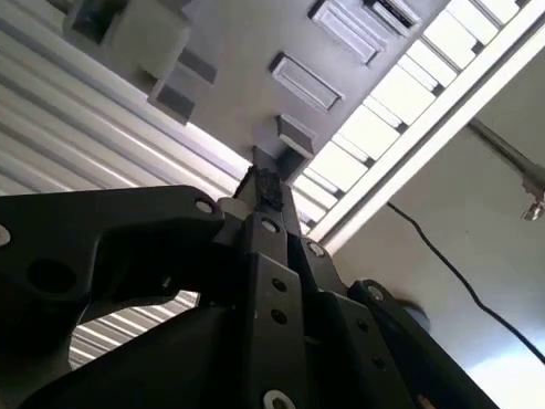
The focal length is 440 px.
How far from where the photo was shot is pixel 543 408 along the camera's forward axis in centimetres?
194.6

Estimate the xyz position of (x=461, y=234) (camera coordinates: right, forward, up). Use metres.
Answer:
(0.606, 1.427, -0.098)

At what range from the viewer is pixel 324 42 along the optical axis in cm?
32.5

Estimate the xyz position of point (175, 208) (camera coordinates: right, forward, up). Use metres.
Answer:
(-0.023, 0.101, -0.001)

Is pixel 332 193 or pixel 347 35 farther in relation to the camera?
pixel 332 193

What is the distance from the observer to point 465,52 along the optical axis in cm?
34.0

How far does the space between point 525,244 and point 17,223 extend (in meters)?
1.644

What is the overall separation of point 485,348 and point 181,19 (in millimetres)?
1878

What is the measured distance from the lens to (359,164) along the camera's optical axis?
38.7cm

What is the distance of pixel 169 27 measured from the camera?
0.189m

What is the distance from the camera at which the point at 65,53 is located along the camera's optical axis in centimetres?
32.8

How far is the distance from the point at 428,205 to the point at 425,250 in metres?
0.175

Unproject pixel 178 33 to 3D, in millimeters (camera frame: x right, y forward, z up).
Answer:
(-41, 191, 75)

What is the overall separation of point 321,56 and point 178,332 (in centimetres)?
29.1

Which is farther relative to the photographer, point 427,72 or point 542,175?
point 542,175

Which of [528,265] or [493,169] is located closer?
[493,169]

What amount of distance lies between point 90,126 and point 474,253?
1.400 meters

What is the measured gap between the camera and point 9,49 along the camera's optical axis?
325mm

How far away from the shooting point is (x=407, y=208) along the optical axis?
1.365m

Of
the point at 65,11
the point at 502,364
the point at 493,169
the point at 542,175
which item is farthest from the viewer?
the point at 502,364

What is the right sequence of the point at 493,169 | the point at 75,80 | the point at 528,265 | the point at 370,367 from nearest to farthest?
the point at 370,367 → the point at 75,80 → the point at 493,169 → the point at 528,265

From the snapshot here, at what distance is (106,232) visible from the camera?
83mm

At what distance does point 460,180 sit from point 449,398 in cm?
134.2
